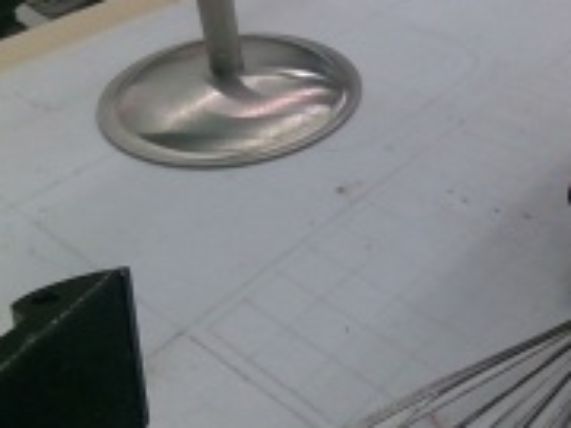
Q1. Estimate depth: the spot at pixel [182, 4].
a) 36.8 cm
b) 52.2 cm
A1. b)

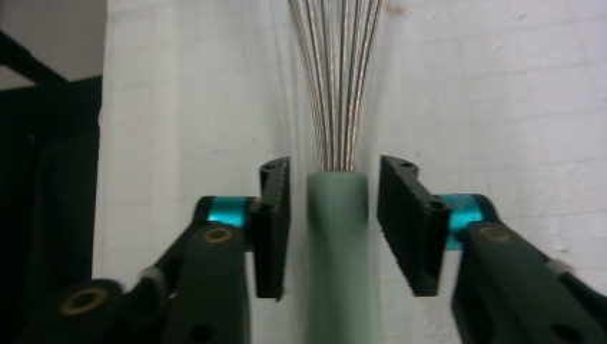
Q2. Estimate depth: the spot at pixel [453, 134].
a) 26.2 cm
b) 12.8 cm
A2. b)

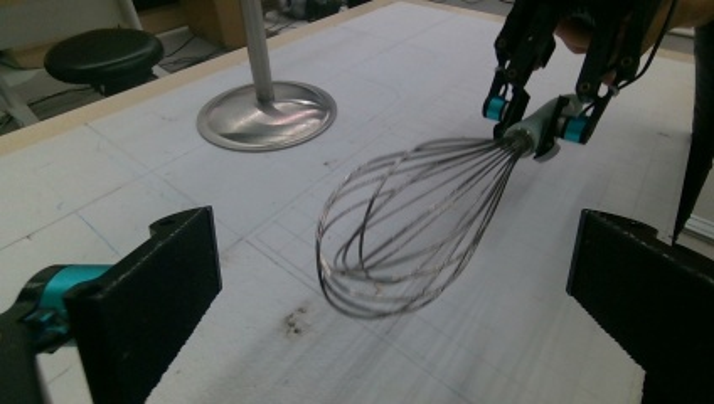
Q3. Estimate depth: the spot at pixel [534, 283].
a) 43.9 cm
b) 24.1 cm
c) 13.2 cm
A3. b)

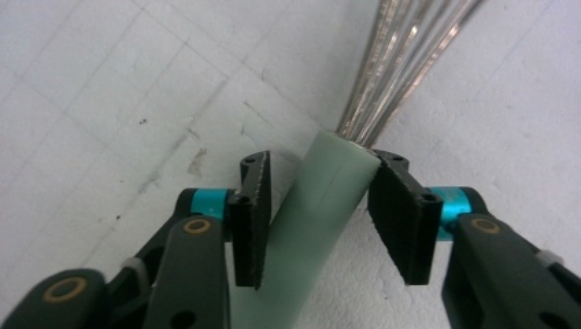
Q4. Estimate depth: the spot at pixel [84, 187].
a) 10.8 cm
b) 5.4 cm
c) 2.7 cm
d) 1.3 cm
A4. a)

